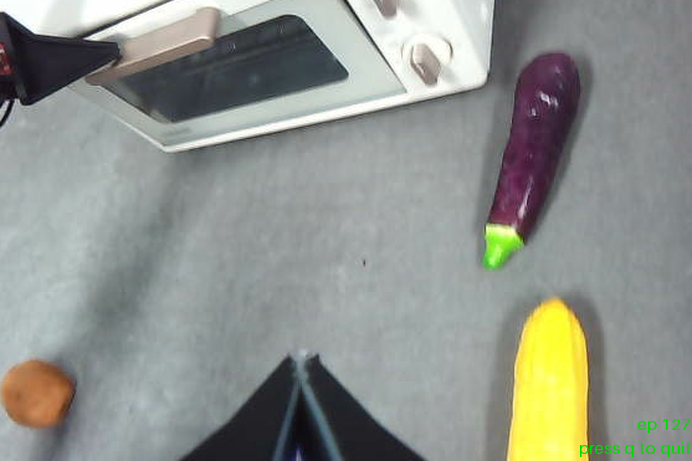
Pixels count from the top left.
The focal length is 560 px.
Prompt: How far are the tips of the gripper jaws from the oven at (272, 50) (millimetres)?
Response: 373

